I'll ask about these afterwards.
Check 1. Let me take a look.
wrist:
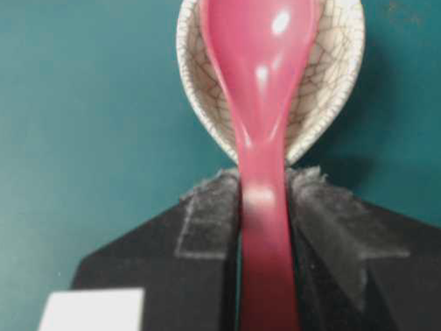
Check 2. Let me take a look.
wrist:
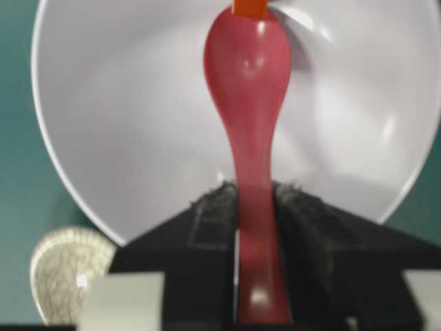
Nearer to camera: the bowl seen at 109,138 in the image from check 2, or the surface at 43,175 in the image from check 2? bowl seen at 109,138 in the image from check 2
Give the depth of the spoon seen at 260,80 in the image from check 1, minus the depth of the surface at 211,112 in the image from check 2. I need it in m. -0.050
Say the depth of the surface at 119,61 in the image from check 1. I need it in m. 0.218
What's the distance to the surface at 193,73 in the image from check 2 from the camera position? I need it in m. 0.221
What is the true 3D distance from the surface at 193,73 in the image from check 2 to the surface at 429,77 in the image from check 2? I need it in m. 0.108
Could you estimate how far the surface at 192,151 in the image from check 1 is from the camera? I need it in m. 0.197
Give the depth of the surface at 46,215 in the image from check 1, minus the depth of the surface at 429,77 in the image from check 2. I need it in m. 0.028
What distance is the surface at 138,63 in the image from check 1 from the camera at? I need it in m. 0.217
